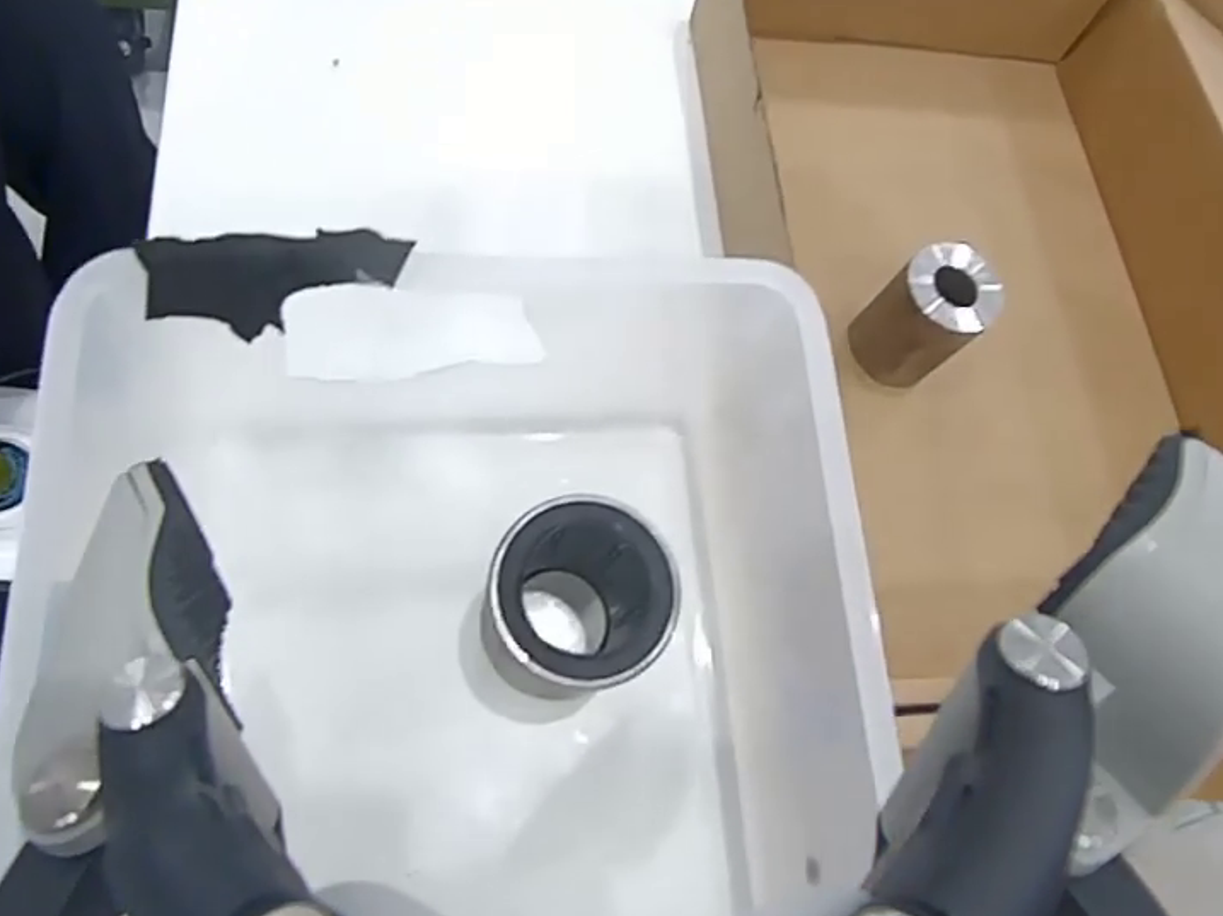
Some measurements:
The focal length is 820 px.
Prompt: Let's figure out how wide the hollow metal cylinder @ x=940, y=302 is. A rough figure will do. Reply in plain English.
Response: In reality, the hollow metal cylinder @ x=940, y=302 is 4 centimeters wide.

